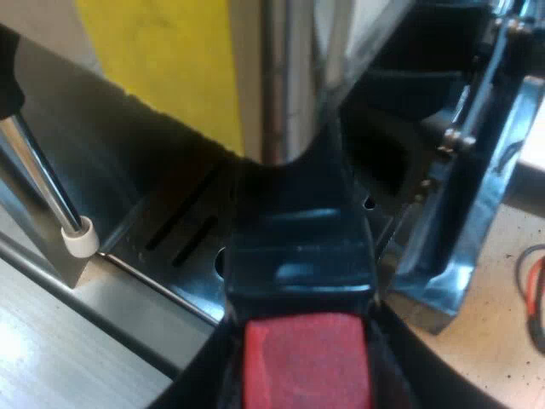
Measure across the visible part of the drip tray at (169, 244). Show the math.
True size ≈ 7.3 cm
Edge pixels: (159, 290), (233, 172)
Size in pixels = √((233 - 159)² + (290 - 172)²) = 139 px
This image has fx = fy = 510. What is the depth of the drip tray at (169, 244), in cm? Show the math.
Distance from the camera = focal length · true size / size in pixels = 510 · 7.3 / 139 = 26.8 cm
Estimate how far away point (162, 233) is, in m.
0.253
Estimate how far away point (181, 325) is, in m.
0.234
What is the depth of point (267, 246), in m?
0.086
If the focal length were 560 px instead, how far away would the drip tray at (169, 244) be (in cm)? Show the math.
Distance from the camera = focal length · true size / size in pixels = 560 · 7.3 / 139 = 29.4 cm
